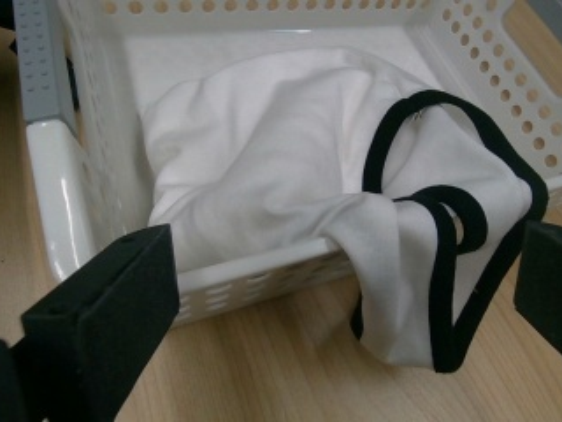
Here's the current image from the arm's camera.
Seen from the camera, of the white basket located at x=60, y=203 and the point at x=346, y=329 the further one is the point at x=346, y=329.
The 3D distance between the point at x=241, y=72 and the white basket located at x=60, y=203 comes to 5.3 inches.
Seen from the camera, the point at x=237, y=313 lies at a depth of 7.5 inches.
